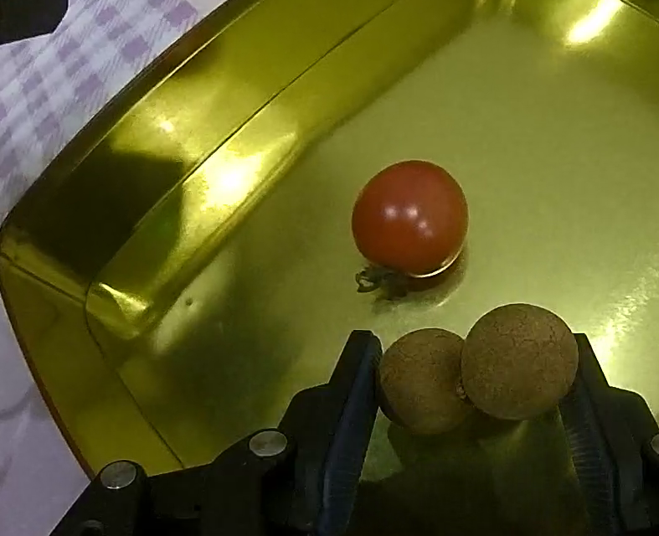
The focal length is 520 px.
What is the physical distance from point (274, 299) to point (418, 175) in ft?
0.191

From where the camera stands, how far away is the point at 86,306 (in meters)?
0.171

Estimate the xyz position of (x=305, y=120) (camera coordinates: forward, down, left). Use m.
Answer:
(0.176, -0.051, 0.010)

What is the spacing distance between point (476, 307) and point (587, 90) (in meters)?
0.088

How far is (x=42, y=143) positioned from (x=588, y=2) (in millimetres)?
244

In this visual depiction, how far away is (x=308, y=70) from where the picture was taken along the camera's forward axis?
183mm

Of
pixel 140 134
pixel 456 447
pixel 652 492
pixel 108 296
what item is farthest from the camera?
pixel 108 296

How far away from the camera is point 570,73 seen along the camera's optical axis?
0.158 meters

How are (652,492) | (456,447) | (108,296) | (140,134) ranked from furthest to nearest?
(108,296), (140,134), (456,447), (652,492)

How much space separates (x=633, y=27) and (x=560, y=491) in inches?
6.68

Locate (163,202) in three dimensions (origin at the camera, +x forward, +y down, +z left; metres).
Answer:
(0.177, -0.022, 0.060)

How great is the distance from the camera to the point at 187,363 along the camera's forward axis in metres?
0.156

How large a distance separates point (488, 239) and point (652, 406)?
0.226 feet

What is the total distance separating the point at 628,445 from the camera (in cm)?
7.1

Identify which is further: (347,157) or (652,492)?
(347,157)

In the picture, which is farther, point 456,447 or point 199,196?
point 199,196

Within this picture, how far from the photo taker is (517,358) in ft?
0.301

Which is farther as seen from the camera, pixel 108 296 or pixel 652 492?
pixel 108 296

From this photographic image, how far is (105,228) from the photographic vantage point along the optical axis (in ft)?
0.537

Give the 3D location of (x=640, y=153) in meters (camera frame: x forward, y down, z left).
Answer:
(0.142, -0.036, -0.099)

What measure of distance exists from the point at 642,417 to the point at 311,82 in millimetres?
154

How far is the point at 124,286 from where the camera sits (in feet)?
0.560

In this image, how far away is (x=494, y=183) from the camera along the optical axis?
15.2 centimetres
